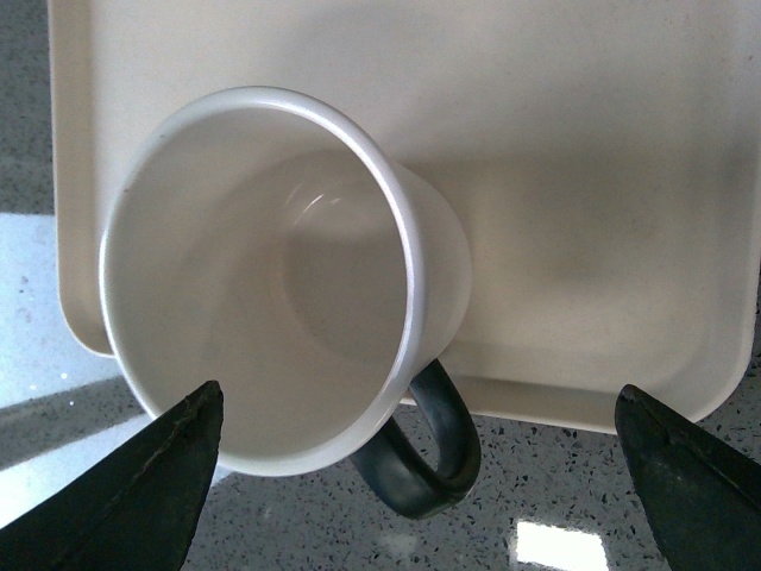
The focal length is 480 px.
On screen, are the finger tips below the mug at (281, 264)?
yes
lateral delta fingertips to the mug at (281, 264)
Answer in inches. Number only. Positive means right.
-2.0
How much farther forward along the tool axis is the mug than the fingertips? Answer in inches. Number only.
4.0
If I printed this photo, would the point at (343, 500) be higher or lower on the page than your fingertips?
lower
